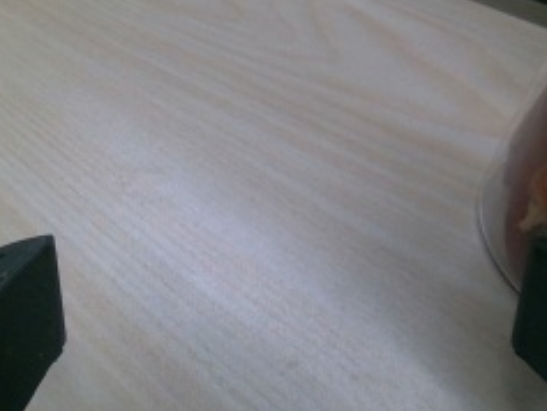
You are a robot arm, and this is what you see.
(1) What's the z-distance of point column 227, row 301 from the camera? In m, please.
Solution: About 0.117 m
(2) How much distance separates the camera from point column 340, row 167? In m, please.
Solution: About 0.138 m
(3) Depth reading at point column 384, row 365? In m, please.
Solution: About 0.108 m
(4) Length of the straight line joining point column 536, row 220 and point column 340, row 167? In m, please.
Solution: About 0.055 m
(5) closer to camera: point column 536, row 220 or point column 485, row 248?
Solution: Point column 536, row 220
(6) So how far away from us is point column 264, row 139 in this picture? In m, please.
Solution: About 0.144 m
